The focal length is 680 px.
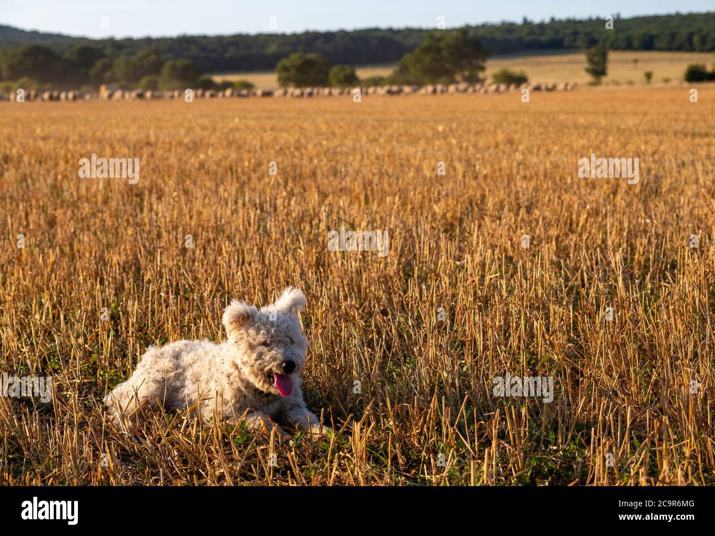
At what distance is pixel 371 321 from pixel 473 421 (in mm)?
1383

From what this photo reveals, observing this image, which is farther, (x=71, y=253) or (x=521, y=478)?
(x=71, y=253)

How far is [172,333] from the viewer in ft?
14.5

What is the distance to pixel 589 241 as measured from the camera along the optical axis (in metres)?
6.63

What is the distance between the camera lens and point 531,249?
6445 millimetres

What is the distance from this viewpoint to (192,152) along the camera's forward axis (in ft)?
49.3

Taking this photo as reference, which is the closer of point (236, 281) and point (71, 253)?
point (236, 281)

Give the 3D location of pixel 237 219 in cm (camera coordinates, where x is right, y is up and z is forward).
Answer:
(-132, 54, 748)

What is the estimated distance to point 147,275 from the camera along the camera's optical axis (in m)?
5.56

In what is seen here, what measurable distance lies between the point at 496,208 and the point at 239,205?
3.14 metres

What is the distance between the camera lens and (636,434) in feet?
11.0

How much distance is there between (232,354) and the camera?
10.7 ft

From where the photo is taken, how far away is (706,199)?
830cm

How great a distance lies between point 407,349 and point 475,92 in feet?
209

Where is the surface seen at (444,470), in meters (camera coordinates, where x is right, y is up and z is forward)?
(0.38, -0.87, 2.92)

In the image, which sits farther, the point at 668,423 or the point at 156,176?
the point at 156,176

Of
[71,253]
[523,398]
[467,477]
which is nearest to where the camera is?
[467,477]

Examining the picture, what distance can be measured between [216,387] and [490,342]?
1.67 meters

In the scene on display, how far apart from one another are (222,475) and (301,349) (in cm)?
67

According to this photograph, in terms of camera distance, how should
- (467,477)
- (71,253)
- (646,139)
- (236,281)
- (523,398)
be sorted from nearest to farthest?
(467,477) → (523,398) → (236,281) → (71,253) → (646,139)

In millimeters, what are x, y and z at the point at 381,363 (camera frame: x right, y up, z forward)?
(148, -585, 4148)

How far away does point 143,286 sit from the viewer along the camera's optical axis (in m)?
5.47

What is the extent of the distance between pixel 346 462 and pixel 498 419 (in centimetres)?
76
